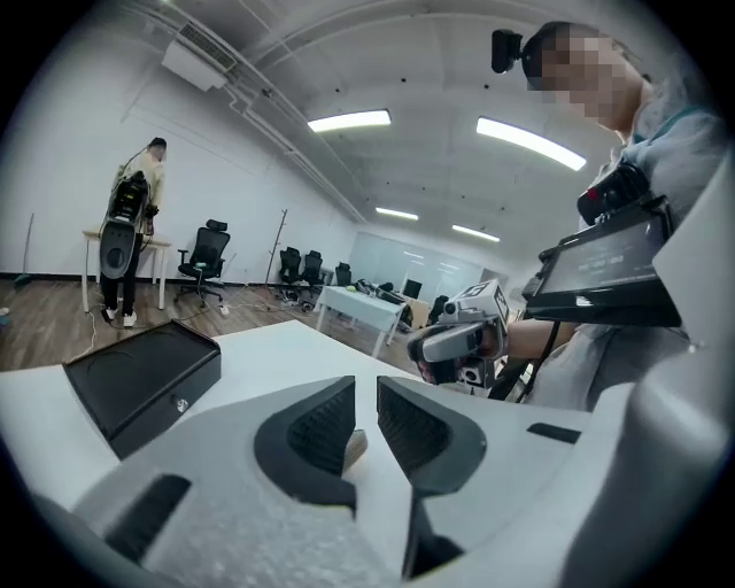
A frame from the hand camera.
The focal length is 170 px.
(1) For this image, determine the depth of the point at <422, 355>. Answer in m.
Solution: 0.17 meters
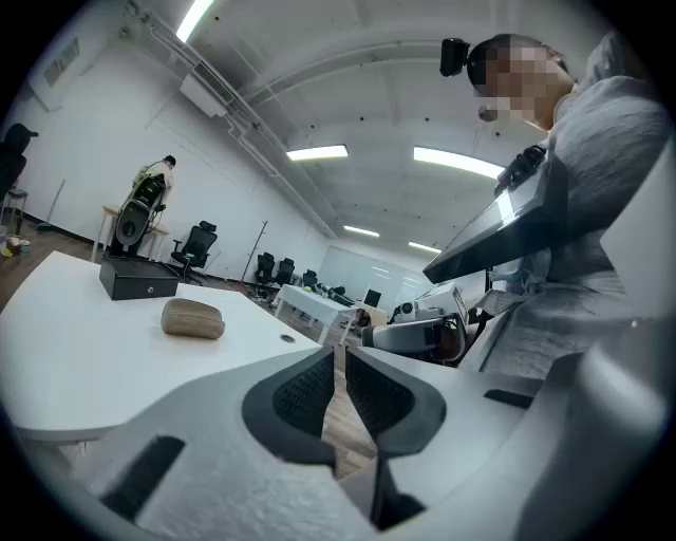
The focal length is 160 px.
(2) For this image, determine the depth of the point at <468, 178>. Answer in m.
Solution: 2.29 meters
